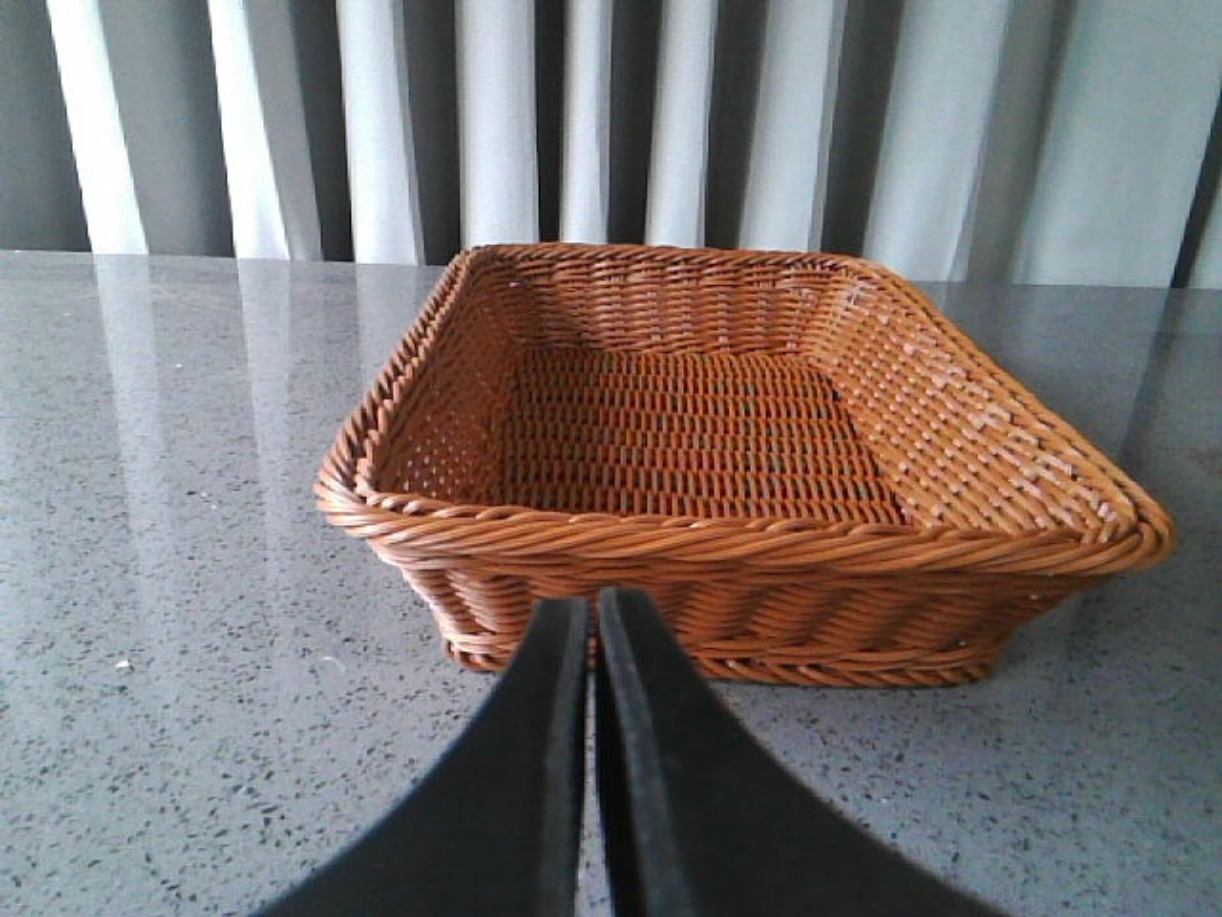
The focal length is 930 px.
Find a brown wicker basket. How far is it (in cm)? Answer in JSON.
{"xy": [747, 543], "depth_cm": 24.5}
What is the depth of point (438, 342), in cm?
39.8
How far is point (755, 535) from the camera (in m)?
0.247
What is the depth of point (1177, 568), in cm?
36.7
